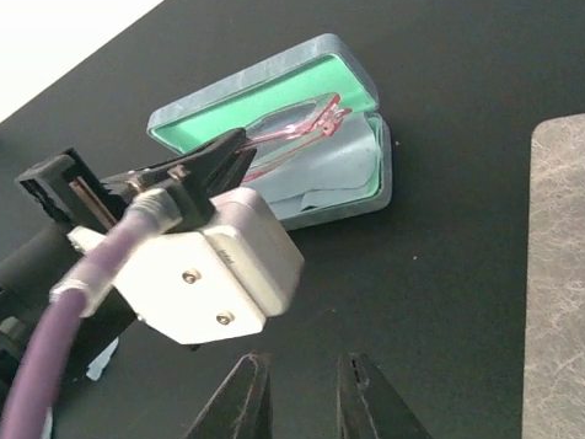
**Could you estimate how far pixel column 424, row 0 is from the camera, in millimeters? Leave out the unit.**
356

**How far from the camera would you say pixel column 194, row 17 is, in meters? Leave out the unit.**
0.568

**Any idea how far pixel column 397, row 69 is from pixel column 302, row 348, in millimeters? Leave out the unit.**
205

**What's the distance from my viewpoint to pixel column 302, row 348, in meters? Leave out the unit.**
0.297

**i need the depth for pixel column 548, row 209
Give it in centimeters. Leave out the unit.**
21.0

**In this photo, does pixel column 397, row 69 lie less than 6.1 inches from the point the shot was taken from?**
no

